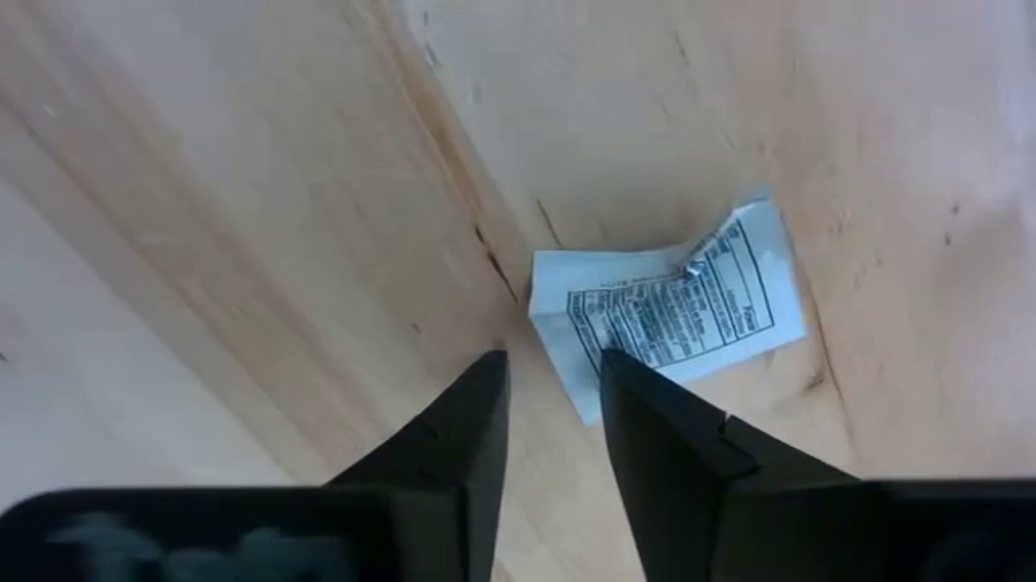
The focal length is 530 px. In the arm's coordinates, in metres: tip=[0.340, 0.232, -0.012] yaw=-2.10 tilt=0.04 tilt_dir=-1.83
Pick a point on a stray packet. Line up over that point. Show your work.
Stray packet: pixel (672, 307)
Where the gripper would land: (565, 376)
Offset right in the image: about 0.018 m
Offset up in the image: about 0.020 m
Image right, in the arm's axes = (cos(yaw), sin(yaw)) = (cos(-2.10), sin(-2.10)) = (-0.505, -0.863)
Image up, in the arm's axes = (-sin(yaw), cos(yaw)) = (0.863, -0.505)
Move = offset right * image right + offset up * image up = 0.018 * (-0.505, -0.863) + 0.020 * (0.863, -0.505) = (0.008, -0.026) m
Goal = tip + move = (0.340, 0.232) + (0.008, -0.026) = (0.348, 0.206) m
Length of the move = sqrt(0.008^2 + (-0.026)^2) = 0.027 m
Lined up to begin with (within 0.02 m)? 0.027 >= 0.02, so no
